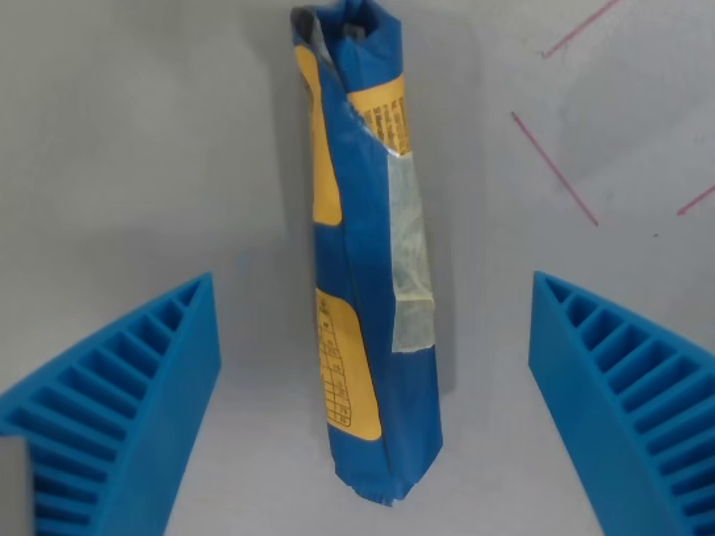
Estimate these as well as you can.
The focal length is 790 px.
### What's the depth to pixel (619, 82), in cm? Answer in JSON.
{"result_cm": 23.1}

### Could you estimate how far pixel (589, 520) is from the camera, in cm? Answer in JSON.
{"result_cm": 29.2}

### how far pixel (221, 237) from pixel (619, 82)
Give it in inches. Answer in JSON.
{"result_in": 5.0}

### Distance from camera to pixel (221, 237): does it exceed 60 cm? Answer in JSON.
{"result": false}

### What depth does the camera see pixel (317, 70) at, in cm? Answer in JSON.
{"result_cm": 19.9}

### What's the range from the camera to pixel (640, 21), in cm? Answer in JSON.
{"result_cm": 22.4}

